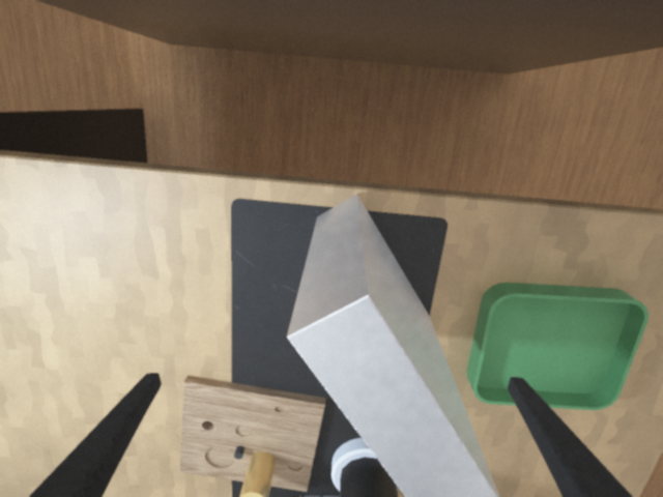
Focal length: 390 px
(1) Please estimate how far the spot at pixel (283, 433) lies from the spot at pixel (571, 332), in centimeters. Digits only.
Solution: 35.1
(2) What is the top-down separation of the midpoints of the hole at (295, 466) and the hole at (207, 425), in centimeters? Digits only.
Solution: 12.2
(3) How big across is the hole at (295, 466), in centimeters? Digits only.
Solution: 1.7
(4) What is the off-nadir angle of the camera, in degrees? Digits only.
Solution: 21
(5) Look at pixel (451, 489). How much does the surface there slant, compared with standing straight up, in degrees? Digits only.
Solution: 90
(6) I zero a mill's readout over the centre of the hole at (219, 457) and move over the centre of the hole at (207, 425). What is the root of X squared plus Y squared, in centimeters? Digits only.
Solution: 5.2
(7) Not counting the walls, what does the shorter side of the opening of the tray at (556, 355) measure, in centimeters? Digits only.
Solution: 13.0
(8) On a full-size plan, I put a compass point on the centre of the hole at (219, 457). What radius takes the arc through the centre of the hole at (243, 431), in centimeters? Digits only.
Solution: 5.6
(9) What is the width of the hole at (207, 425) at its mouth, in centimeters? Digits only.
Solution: 1.5
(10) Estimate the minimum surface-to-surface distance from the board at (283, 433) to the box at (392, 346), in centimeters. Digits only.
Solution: 11.8
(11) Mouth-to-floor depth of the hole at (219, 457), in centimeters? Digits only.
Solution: 0.4
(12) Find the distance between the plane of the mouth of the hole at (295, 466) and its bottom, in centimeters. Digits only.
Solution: 0.3
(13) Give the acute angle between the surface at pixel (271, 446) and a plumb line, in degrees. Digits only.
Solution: 90
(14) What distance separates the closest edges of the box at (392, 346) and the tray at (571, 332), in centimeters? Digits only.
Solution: 5.2
